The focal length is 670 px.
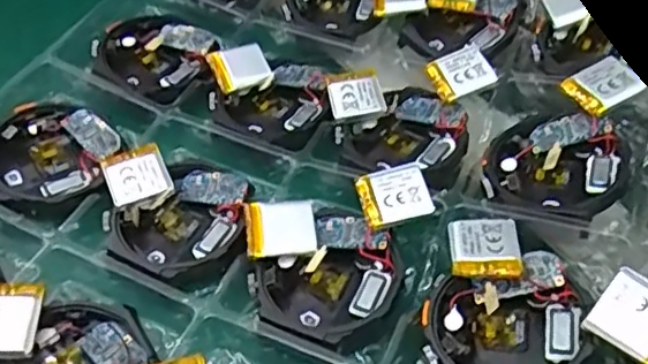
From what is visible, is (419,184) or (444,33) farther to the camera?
(444,33)

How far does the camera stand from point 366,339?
0.685ft

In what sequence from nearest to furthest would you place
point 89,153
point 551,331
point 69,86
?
1. point 551,331
2. point 89,153
3. point 69,86

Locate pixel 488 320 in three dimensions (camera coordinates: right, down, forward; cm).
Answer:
(5.2, 4.4, 21.0)

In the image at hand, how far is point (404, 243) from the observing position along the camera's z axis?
8.83 inches

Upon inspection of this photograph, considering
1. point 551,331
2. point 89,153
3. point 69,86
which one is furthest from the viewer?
point 69,86

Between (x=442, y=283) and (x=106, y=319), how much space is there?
108mm

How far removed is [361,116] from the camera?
0.877ft

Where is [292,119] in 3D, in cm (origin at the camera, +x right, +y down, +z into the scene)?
(-1.3, -2.6, 27.6)

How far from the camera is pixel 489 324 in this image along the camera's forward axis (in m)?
0.210

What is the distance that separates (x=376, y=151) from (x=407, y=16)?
7.0 centimetres

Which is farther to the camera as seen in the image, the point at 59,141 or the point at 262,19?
the point at 262,19

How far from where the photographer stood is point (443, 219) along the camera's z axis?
0.223 meters

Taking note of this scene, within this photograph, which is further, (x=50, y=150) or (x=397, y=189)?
(x=50, y=150)

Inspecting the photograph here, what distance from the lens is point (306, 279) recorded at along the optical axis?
0.759ft

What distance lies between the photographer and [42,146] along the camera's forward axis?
262 millimetres

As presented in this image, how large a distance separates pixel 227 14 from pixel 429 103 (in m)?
0.118

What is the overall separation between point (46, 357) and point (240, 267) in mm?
65

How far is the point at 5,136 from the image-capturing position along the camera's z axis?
25.5 cm

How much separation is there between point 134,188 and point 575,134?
0.526 ft

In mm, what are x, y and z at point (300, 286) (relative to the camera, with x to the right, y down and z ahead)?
(-8, 36, 230)

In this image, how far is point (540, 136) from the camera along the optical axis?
252 mm

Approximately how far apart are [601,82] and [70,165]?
20.1cm
